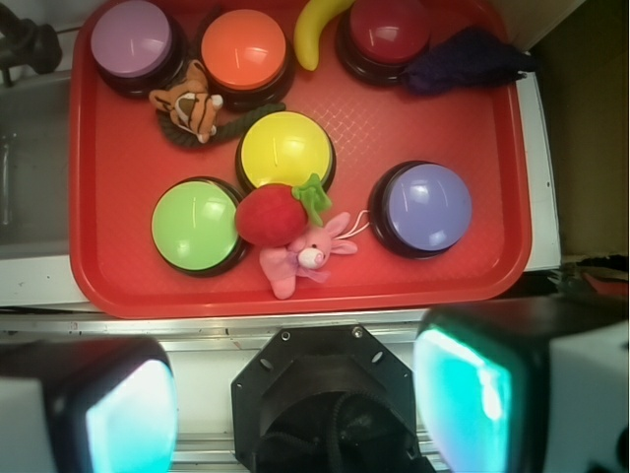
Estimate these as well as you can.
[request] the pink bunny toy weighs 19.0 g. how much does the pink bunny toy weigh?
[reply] 19.0 g
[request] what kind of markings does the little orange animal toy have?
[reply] it has dark stripes like a tiger.
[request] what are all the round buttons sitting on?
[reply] they're sitting on a red tray.
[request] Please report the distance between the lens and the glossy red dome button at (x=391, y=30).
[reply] ~27.3 centimetres.
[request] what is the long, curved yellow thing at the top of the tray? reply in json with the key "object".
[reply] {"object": "toy banana"}
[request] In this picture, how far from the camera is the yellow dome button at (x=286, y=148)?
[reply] ~25.3 centimetres.
